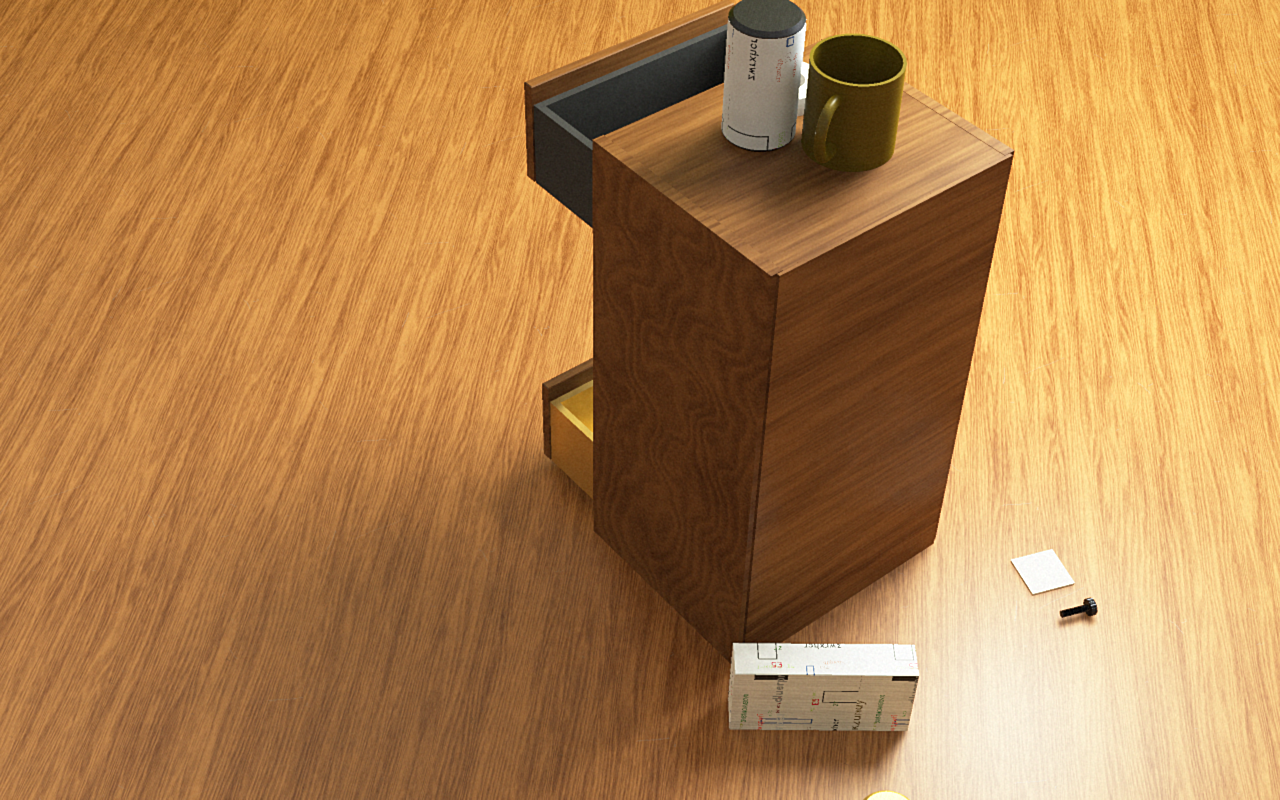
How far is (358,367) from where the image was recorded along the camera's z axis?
206.1 centimetres

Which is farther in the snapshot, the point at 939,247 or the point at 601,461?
the point at 601,461

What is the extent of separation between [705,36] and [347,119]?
86.6 centimetres

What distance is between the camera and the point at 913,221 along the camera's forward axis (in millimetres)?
1474

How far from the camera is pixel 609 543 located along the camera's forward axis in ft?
6.098

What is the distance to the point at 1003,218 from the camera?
2295 mm

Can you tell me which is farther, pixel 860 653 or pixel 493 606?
pixel 493 606

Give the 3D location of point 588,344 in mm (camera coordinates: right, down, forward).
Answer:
(-63, -68, 2098)

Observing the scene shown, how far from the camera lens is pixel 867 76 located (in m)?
1.517

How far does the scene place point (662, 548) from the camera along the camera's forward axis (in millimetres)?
1761

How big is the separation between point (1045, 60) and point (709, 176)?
1.262 m

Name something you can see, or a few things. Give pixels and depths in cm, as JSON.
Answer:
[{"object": "bolt", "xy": [1086, 607], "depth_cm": 179.5}, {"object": "box", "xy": [822, 687], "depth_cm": 164.3}]

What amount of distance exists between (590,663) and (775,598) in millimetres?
202

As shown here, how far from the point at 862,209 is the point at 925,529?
0.500 metres

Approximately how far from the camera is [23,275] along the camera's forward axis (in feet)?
7.133

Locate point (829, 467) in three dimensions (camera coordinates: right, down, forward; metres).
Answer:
(0.179, 0.064, 1.625)

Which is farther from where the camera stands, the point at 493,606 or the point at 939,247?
the point at 493,606

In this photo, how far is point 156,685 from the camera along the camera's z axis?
1717mm
